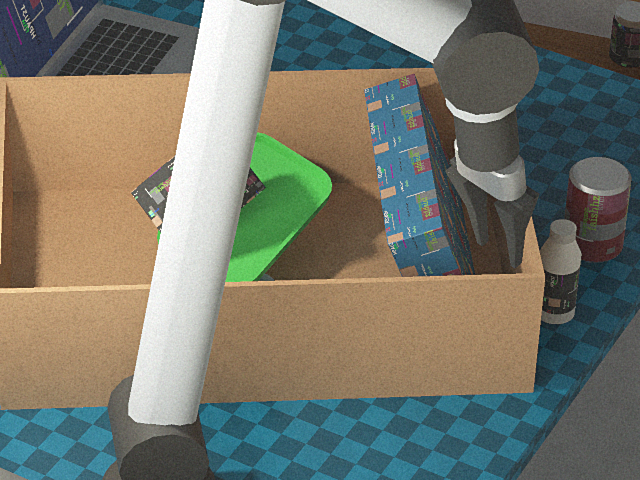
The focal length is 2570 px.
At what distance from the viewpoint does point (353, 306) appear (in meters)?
2.815

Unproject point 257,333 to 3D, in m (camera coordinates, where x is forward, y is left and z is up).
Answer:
(2.829, 0.069, -0.103)

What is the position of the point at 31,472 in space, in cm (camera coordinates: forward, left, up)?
(279.5, 31.3, -25.3)

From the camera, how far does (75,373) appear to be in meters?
2.846

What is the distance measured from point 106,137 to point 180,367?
0.609 meters

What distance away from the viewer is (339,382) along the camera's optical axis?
288.4 cm

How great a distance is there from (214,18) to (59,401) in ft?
2.205

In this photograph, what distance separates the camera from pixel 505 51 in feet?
7.734

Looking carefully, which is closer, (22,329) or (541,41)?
(22,329)

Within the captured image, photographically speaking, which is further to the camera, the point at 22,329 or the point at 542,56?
the point at 542,56

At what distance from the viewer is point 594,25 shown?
492.2 cm

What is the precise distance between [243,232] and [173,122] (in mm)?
211

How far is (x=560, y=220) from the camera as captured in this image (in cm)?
295.9

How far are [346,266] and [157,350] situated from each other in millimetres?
536

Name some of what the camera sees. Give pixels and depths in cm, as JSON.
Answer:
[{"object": "bottle", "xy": [560, 272], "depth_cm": 296.1}, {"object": "box", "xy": [416, 184], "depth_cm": 291.5}]

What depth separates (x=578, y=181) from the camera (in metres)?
3.044

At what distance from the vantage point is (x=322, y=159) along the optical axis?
3179 mm

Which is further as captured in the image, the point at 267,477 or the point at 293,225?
the point at 293,225
